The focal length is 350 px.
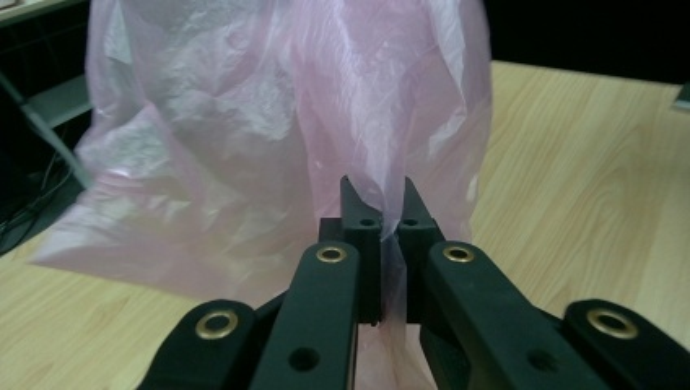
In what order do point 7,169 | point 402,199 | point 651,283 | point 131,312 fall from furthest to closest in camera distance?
1. point 7,169
2. point 131,312
3. point 651,283
4. point 402,199

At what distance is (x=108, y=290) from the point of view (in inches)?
12.79

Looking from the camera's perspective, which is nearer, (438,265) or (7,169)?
(438,265)

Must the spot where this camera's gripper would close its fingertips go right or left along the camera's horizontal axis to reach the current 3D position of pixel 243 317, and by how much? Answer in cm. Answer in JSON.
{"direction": "left", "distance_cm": 2.6}

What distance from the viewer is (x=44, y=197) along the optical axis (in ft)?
5.257

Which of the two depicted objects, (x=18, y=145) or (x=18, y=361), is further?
(x=18, y=145)

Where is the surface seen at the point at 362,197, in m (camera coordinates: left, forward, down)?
(-0.005, 0.101, 0.001)

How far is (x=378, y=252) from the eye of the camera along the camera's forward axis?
0.086 m

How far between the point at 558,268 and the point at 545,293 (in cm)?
2.5

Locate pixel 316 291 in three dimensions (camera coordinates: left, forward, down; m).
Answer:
(0.005, 0.063, 0.017)

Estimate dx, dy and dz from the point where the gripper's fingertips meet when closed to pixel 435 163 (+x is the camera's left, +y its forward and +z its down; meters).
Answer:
(-0.023, 0.014, -0.019)

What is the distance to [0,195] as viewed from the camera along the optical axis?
139.5 centimetres

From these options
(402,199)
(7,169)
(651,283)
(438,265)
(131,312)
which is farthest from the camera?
(7,169)

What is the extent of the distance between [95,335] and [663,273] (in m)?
0.445

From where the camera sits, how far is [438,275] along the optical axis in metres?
0.069

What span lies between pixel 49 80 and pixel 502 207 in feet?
6.814

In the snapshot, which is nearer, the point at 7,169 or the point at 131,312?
the point at 131,312

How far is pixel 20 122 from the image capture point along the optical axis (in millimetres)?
1507

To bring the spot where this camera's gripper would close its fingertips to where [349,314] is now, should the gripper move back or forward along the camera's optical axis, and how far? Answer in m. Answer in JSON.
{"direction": "back", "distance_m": 0.056}

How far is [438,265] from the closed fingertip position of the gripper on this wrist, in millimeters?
45

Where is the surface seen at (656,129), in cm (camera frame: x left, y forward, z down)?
(-32.3, 36.3, -6.9)

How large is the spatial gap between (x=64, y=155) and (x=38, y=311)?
167.3cm

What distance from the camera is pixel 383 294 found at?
8.9 cm

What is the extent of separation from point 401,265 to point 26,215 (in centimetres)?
201.4

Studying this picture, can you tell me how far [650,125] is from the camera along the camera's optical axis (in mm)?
369

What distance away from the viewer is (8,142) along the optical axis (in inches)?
59.22

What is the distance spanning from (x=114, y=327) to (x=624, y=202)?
1.475ft
